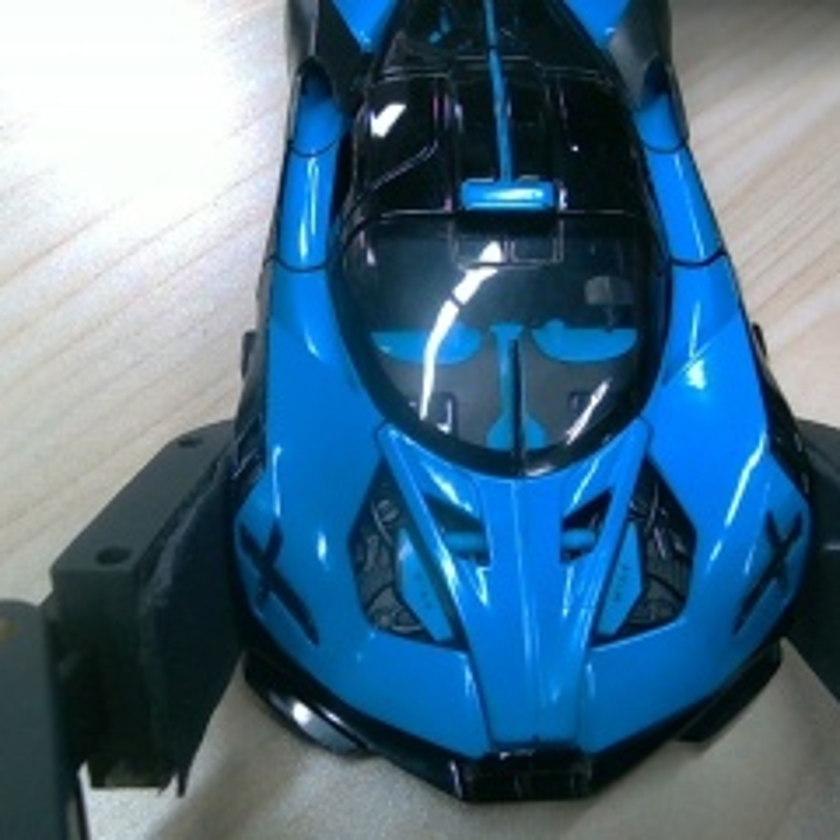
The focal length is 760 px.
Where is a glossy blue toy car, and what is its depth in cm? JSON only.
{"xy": [523, 470], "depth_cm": 7.9}
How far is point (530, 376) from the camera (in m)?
0.083
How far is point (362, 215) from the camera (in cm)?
8.9
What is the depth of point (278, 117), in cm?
15.3
